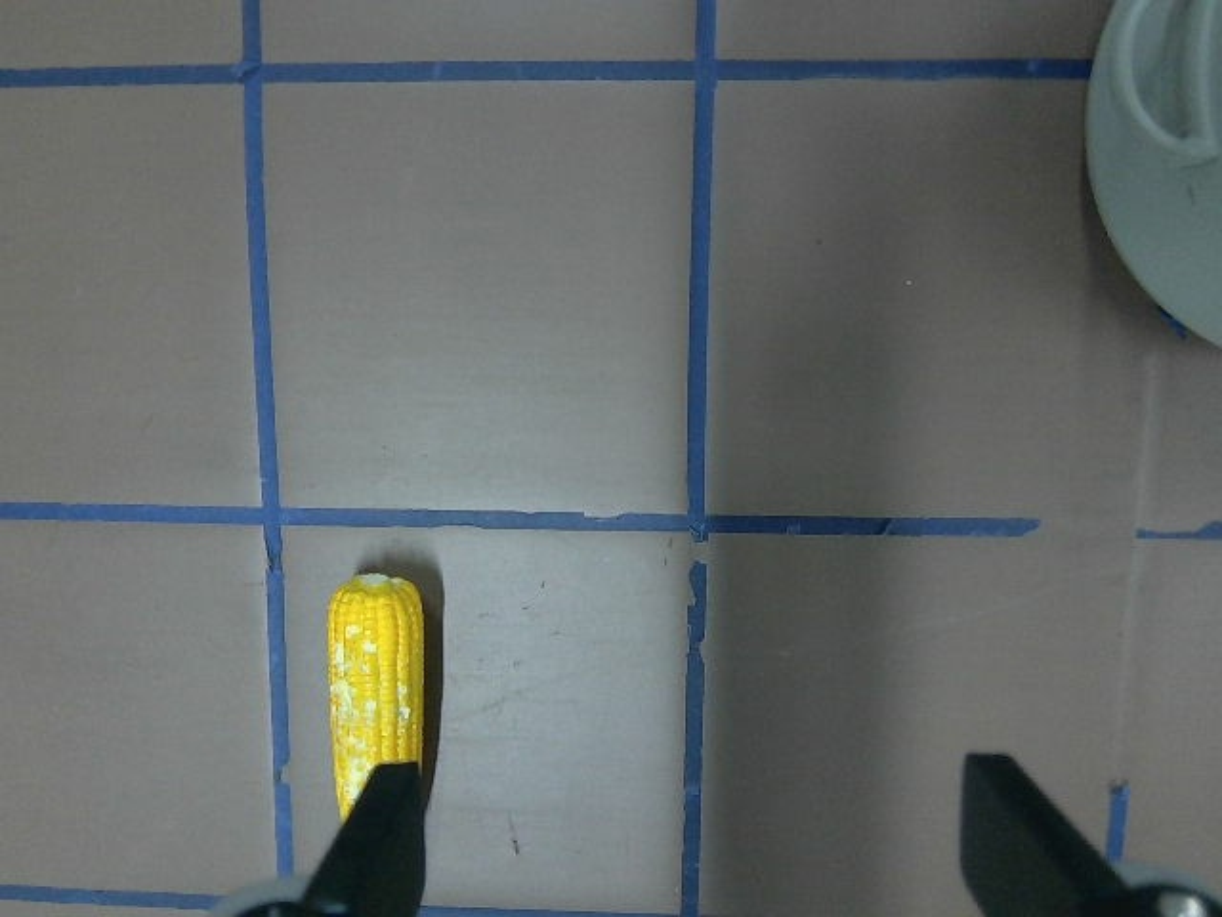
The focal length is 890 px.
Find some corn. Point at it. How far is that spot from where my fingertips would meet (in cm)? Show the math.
Where the fingertips would meet: pixel (684, 779), depth ≈ 16.0 cm
Corn: pixel (375, 621), depth ≈ 45.6 cm
Forward = object depth − fingertip depth = 45.6 − 16.0 = 29.6 cm
Right of the fingertips ≈ -13.7 cm
Down from the fingertips ≈ 2.5 cm
Distance = √(forward² + right² + down²) = √(29.6² + (-13.7)² + 2.5²) = 32.7 cm
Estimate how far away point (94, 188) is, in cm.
47.9
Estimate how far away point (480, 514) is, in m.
0.494
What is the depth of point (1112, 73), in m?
0.383
